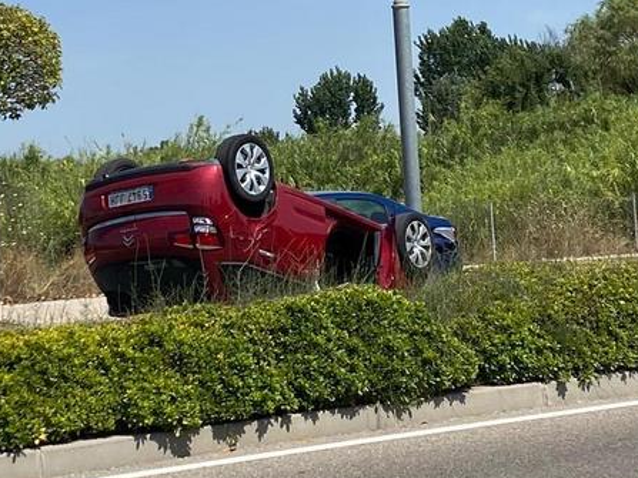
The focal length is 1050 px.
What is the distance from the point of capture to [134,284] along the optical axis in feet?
29.7

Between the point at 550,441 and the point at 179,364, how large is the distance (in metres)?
2.50

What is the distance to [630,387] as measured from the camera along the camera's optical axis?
849cm

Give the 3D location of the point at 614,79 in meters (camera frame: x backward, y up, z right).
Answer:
(-47.60, 7.14, 13.17)

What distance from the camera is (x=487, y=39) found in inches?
3077

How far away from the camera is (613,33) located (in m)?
61.0

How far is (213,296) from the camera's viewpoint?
28.6ft

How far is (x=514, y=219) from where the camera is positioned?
21306 mm

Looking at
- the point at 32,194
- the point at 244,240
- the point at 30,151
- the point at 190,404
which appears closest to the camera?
the point at 190,404

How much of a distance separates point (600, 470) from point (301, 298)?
8.00 ft

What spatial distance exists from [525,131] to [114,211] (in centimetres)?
2556

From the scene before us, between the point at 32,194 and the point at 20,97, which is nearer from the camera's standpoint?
the point at 20,97

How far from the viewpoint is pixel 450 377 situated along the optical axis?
772 centimetres

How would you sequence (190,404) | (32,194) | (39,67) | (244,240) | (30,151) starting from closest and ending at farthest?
(190,404)
(244,240)
(39,67)
(32,194)
(30,151)

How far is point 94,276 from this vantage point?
9.40 metres

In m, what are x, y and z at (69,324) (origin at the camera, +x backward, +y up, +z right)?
(-7.45, -0.62, -1.80)

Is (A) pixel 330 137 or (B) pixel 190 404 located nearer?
(B) pixel 190 404

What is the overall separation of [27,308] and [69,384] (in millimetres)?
8437

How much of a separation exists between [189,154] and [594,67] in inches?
1067

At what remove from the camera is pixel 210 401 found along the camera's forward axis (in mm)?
6859

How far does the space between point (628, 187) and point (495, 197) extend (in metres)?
3.18

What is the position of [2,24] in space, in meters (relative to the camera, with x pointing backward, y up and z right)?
(-11.45, 2.38, -3.52)

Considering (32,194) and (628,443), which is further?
(32,194)
